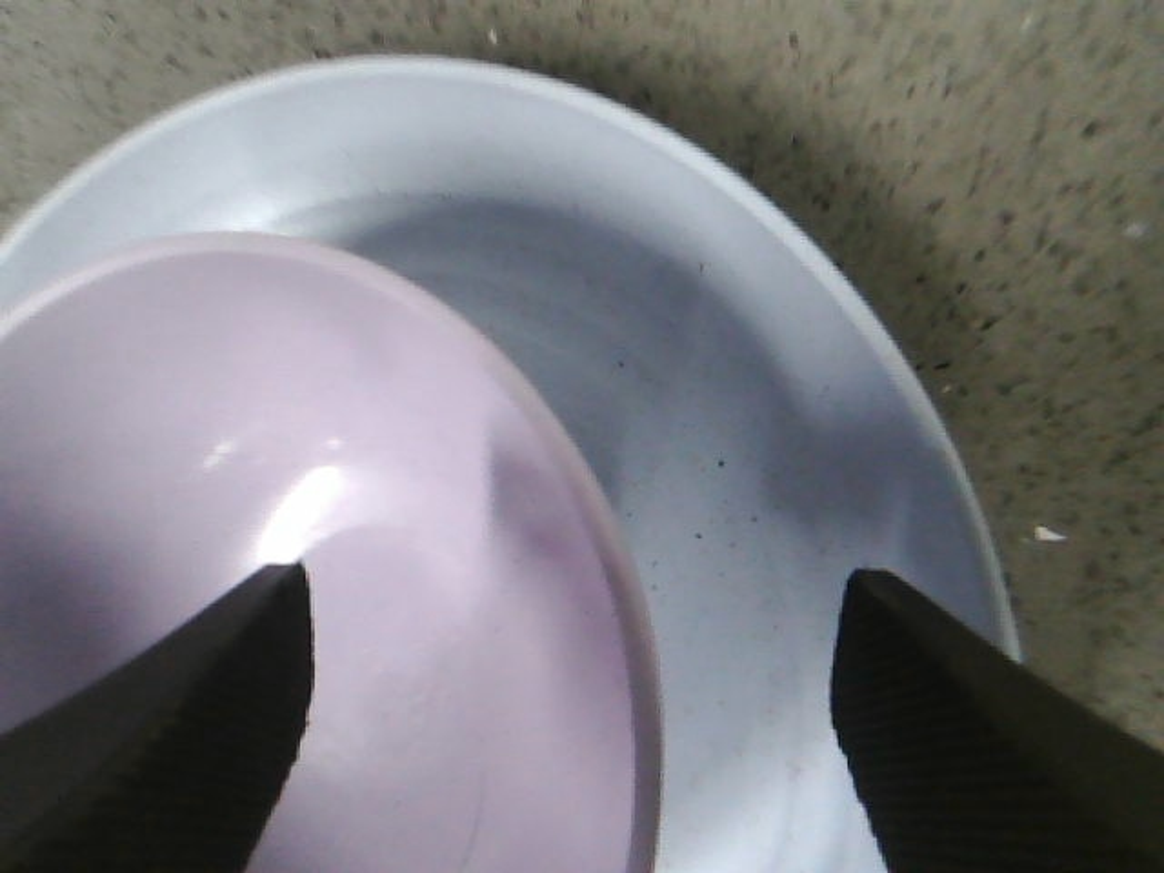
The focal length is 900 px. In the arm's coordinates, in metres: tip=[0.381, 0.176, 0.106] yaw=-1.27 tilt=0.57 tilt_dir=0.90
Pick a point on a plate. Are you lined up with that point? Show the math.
Plate: at (770, 453)
Spot straight below the gripper: (588, 630)
Offset right in the image ≈ 0.022 m
Offset up in the image ≈ 0.026 m
Image right, in the arm's axes = (cos(yaw), sin(yaw)) = (cos(-1.27), sin(-1.27)) = (0.296, -0.955)
Image up, in the arm's axes = (-sin(yaw), cos(yaw)) = (0.955, 0.296)
Move = offset right × image right + offset up × image up = 0.022 × (0.296, -0.955) + 0.026 × (0.955, 0.296) = (0.031, -0.013) m
Goal = tip + move = (0.381, 0.176) + (0.031, -0.013) = (0.412, 0.163) m
Distance to move = √(0.031² + (-0.013)²) = 0.034 m
Lined up (within 0.02 m)? 0.034 ≥ 0.02, so no
